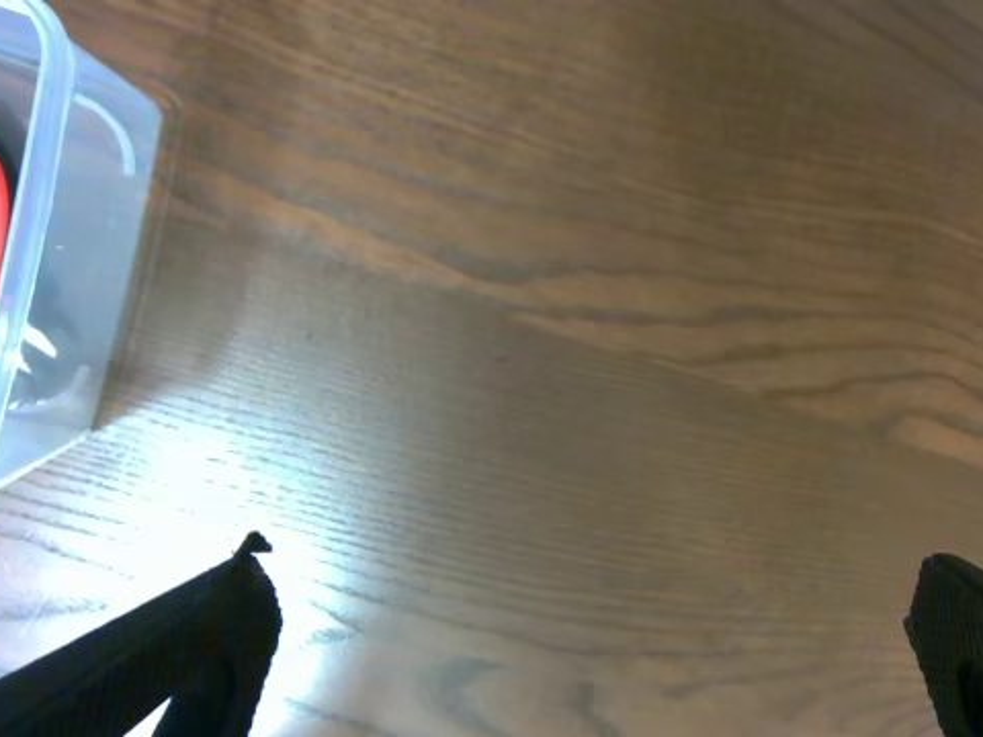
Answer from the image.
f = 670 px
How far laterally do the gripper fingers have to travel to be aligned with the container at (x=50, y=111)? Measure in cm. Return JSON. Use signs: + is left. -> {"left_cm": 17.1}
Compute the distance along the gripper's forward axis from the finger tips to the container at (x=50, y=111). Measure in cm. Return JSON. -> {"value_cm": 15.0}
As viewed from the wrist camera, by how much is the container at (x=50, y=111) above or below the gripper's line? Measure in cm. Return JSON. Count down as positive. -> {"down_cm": -5.8}
